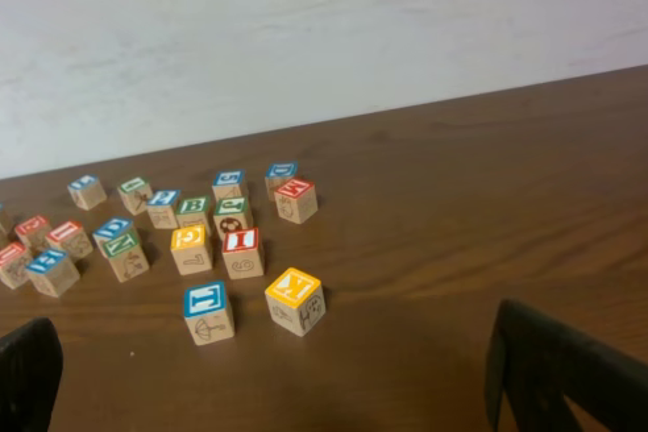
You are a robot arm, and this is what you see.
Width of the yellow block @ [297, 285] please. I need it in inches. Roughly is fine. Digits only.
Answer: 1
